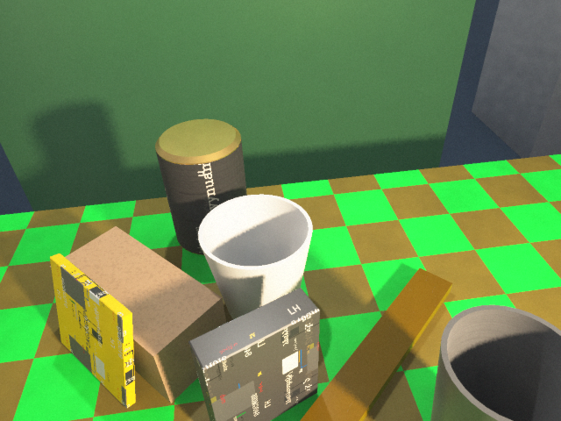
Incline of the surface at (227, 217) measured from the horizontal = 81°
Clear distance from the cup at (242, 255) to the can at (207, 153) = 2.6 cm
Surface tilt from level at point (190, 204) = 90°
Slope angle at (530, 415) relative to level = 84°
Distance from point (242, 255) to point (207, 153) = 9.2 cm
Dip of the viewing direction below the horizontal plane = 38°
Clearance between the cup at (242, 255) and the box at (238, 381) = 3.0 cm
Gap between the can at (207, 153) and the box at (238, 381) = 14.0 cm
